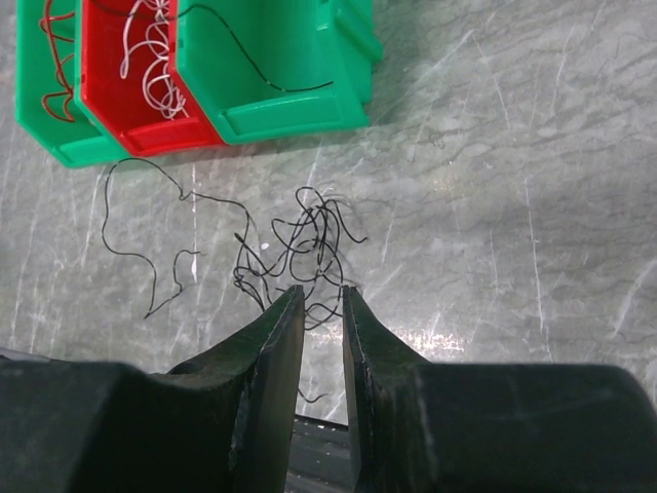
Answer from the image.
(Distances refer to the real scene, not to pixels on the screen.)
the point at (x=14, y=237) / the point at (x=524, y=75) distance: 26.0 in
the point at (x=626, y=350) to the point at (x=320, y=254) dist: 7.8 in
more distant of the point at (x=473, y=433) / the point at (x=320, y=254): the point at (x=320, y=254)
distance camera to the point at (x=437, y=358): 10.3 in
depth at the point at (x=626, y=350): 8.3 in
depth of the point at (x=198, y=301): 14.7 in
